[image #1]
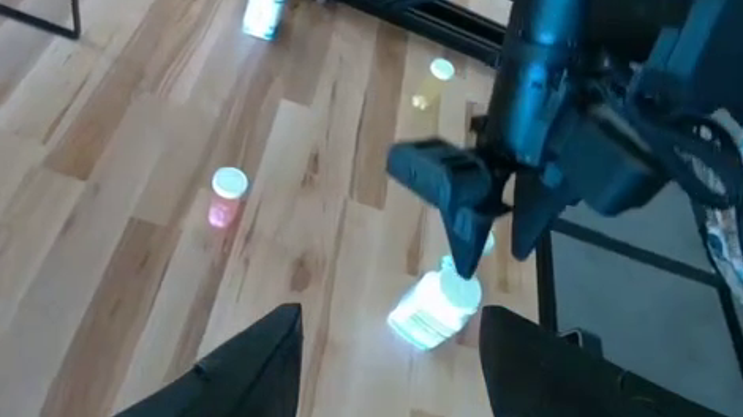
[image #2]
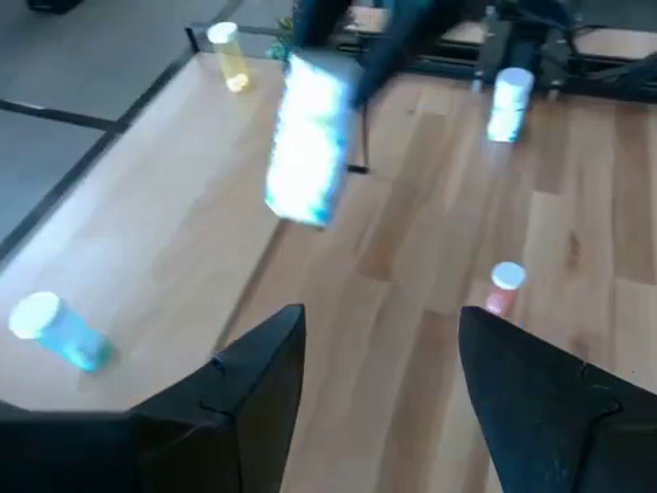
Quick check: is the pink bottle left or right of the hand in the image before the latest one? left
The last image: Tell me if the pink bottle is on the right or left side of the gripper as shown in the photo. right
